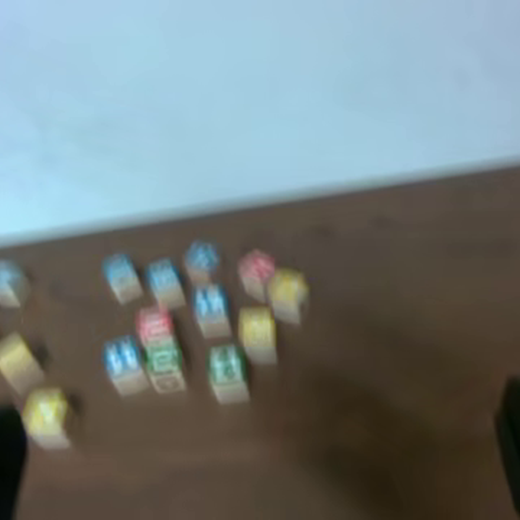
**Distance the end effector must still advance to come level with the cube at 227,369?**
266 mm

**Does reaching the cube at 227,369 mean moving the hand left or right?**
left

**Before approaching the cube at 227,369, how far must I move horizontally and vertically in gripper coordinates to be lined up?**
left 19 mm, down 191 mm

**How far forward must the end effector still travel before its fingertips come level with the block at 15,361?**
295 mm

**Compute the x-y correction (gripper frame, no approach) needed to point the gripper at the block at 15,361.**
left 226 mm, down 208 mm

